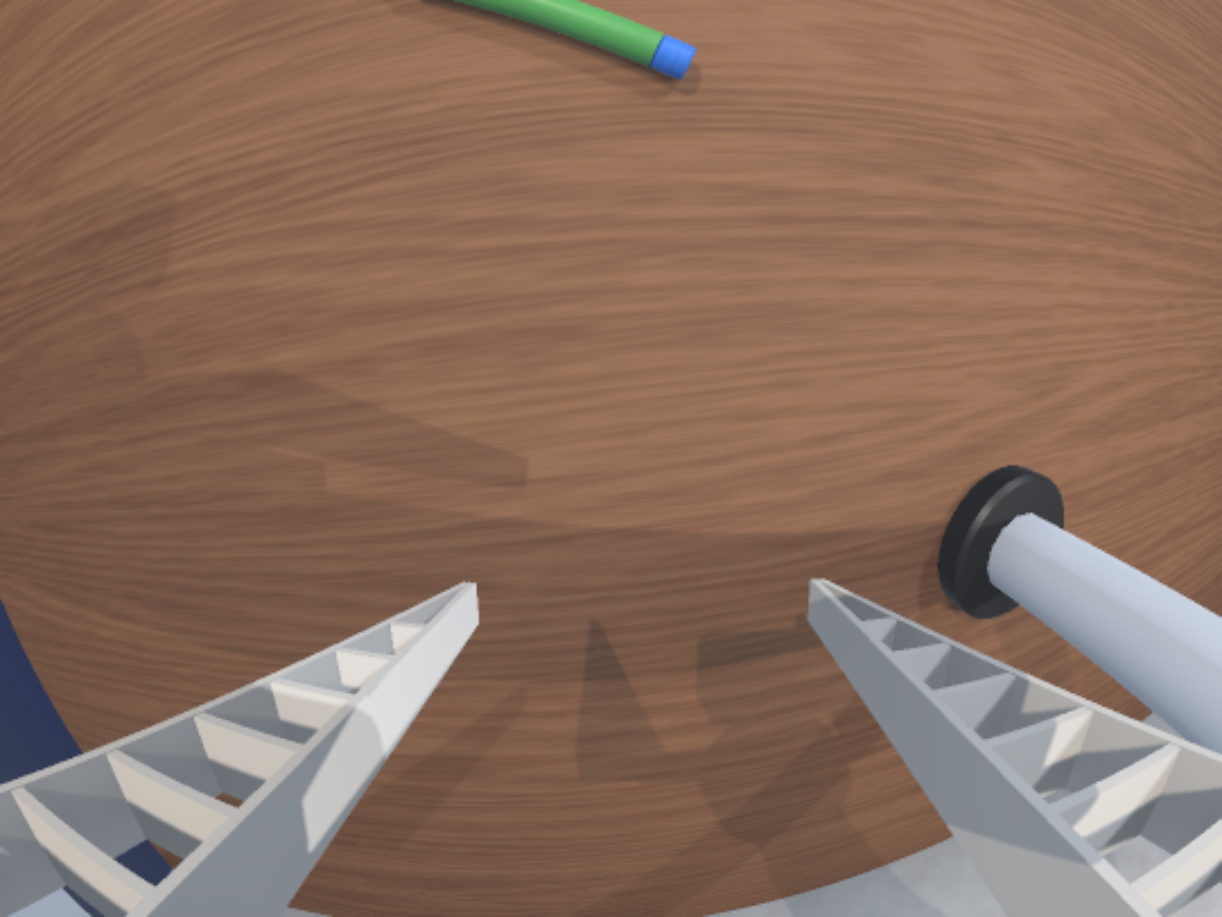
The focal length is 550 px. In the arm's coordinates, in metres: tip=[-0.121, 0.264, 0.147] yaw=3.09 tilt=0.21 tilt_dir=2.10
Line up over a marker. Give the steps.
Marker: pixel (550, 12)
Where the gripper would land: (612, 472)
Gap right in the image: about -0.024 m
Gap up in the image: about 0.193 m
Image right, in the arm's axes = (cos(yaw), sin(yaw)) = (cos(3.09), sin(3.09)) = (-0.999, 0.052)
Image up, in the arm's axes = (-sin(yaw), cos(yaw)) = (-0.052, -0.999)
Move = gap right * image right + gap up * image up = -0.024 * (-0.999, 0.052) + 0.193 * (-0.052, -0.999) = (0.014, -0.194) m
Target = tip + move = (-0.121, 0.264) + (0.014, -0.194) = (-0.107, 0.070) m
Distance to move = sqrt(0.014^2 + (-0.194)^2) = 0.195 m
Already lined up (within 0.02 m)? 0.195 >= 0.02, so no
